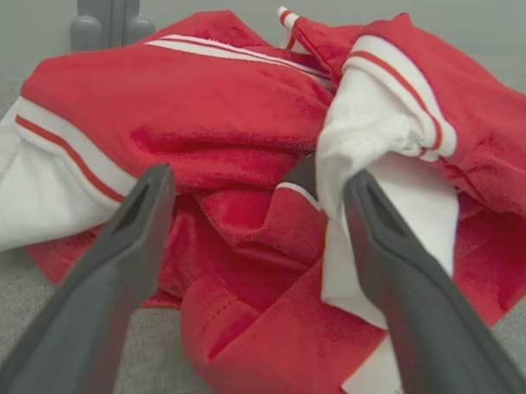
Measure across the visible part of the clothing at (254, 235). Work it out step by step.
Actual span: about 14.5 cm
Edge pixels: (186, 352), (381, 22)
Span in the image = sqrt((381 - 186)^2 + (352 - 22)^2) = 383 px
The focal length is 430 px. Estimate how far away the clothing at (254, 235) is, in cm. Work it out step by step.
Depth = focal length * actual span / span in the image = 430 * 14.5 / 383 = 16.3 cm
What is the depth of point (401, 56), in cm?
16.1
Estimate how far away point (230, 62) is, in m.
0.184
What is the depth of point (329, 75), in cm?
19.2
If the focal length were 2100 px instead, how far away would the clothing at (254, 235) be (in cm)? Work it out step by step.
Depth = focal length * actual span / span in the image = 2100 * 14.5 / 383 = 79.5 cm
